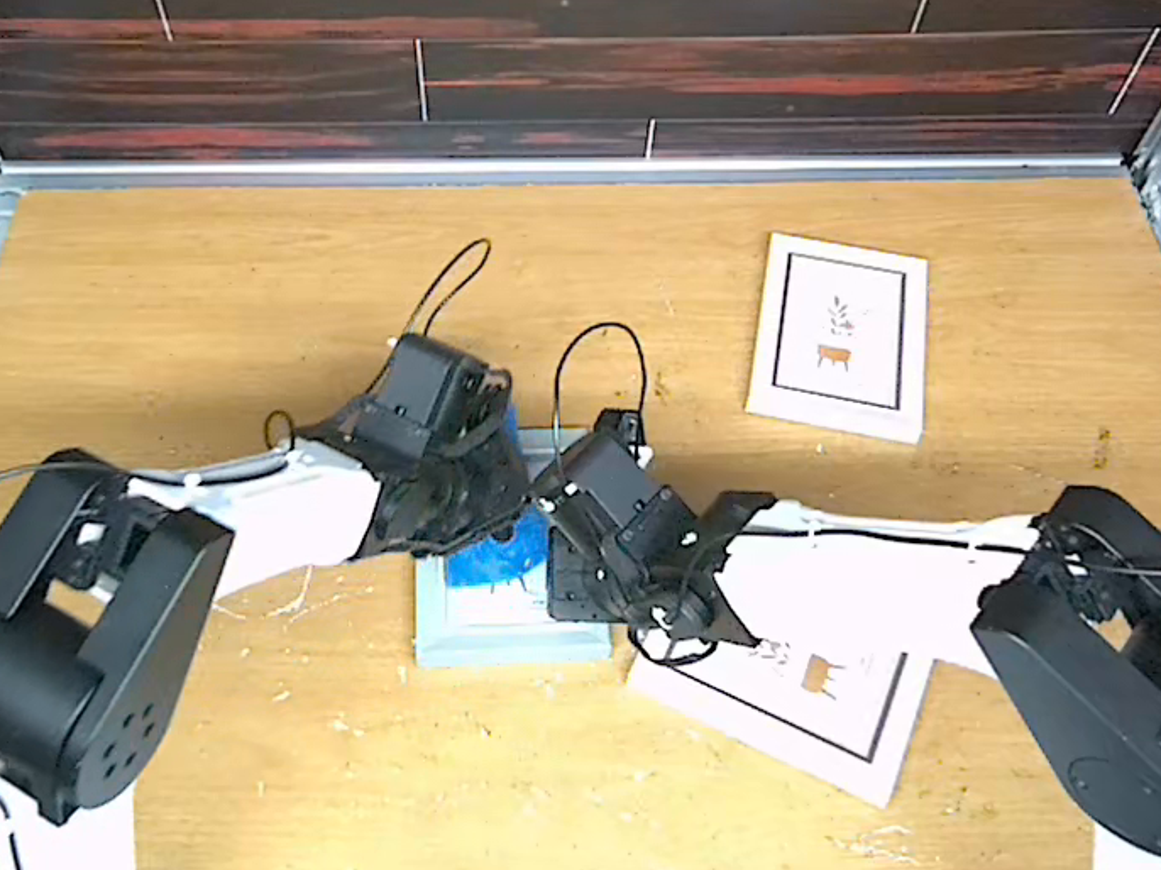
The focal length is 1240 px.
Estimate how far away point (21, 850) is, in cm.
55.3
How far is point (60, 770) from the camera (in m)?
0.498
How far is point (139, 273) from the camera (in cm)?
115.8
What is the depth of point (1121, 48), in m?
1.157
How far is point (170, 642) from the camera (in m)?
0.511
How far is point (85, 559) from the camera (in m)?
0.563
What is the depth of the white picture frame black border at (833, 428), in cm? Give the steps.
Physical size: about 14.9 cm
Edge pixels: (743, 408), (923, 449)
Size in pixels = sqrt((923 - 743)^2 + (449 - 408)^2) = 185 px
Distance from the camera = focal length * physical size / size in pixels = 1240 * 14.9 / 185 = 99.9 cm
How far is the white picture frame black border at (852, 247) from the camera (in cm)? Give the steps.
Physical size: about 14.5 cm
Edge pixels: (772, 231), (933, 263)
Size in pixels = sqrt((933 - 772)^2 + (263 - 231)^2) = 164 px
Distance from the camera = focal length * physical size / size in pixels = 1240 * 14.5 / 164 = 109.6 cm
